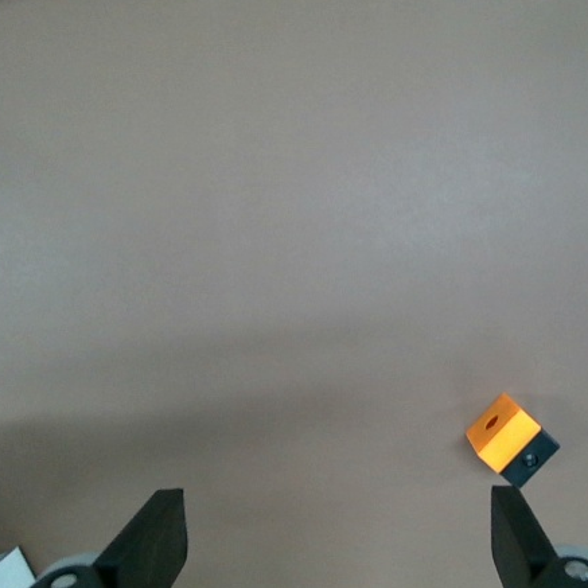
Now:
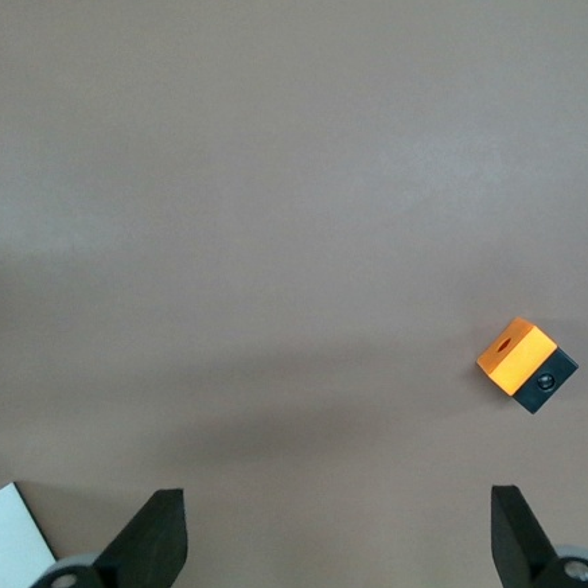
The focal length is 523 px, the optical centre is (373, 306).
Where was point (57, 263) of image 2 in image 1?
[67, 337]
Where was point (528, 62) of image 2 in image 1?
[515, 160]
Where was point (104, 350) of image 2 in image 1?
[111, 421]
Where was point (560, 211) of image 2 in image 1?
[544, 296]
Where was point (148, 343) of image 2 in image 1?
[154, 415]
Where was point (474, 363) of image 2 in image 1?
[463, 436]
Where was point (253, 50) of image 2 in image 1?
[260, 143]
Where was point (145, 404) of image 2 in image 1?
[151, 472]
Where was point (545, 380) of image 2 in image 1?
[529, 458]
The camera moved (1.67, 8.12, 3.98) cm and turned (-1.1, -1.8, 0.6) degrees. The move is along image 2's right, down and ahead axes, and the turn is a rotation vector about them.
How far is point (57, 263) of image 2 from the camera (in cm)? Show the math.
Match in image 1: (67, 337)
Lens distortion: small
Without the rotation = (67, 337) rotated by (1.1, 1.8, -0.6) degrees = (89, 330)
Shift in y = 330 - 263 = 67 px
Pixels from centre = 330 - 306 = 24 px
Depth = (focal length * move down - pixels from centre * move ahead) / shift = (523 * 8.12 - 24 * 3.98) / 67 = (4246.76 - 95.52) / 67 = 4151.24 / 67 = 62.0 cm
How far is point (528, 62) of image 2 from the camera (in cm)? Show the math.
Match in image 1: (515, 160)
Lens distortion: small
Without the rotation = (515, 160) rotated by (1.1, 1.8, -0.6) degrees = (532, 146)
Shift in y = 146 - 62 = 84 px
Pixels from centre = 146 - 306 = -160 px
Depth = (focal length * move down - pixels from centre * move ahead) / shift = (523 * 8.12 - (-160) * 3.98) / 84 = (4246.76 - (-636.8)) / 84 = 4883.56 / 84 = 58.1 cm
